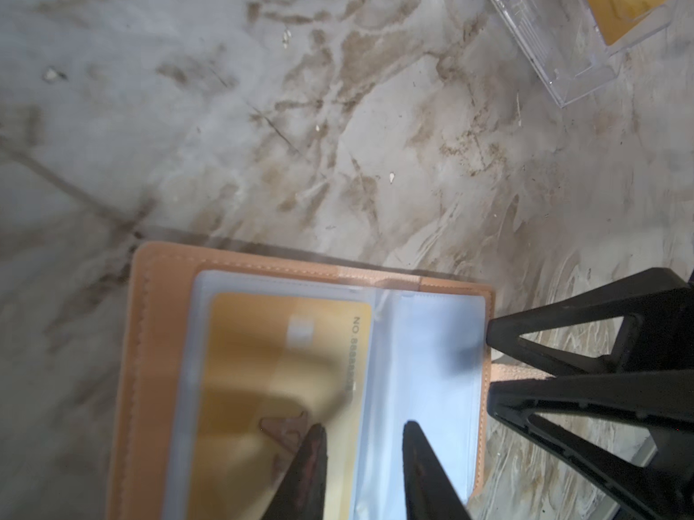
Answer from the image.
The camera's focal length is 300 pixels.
Query: How far from pixel (178,496) is pixel (666,83)? In millimeters, please. Reply in plain English.
Result: Going straight from pixel (666,83) to pixel (178,496) covers 539 millimeters.
Query: Pick the nearer of pixel (616,259) and pixel (227,343). Reply in plain English.
Result: Of pixel (616,259) and pixel (227,343), the one in front from the camera's view is pixel (227,343).
Query: In this picture, how far from the camera is pixel (68,473)? In millimeters, please. Reply in plain English.
Result: From the lens, pixel (68,473) is about 77 millimeters away.
Query: distance from pixel (68,473) to pixel (476,265)? In millimeters, please. Reply in plain English.
Result: The real-world distance between pixel (68,473) and pixel (476,265) is approximately 166 millimeters.
Query: How far away from the viewer does pixel (687,415) sit? In millimeters, please. Reply in plain English.
Result: The camera sees pixel (687,415) at a depth of 79 millimeters.
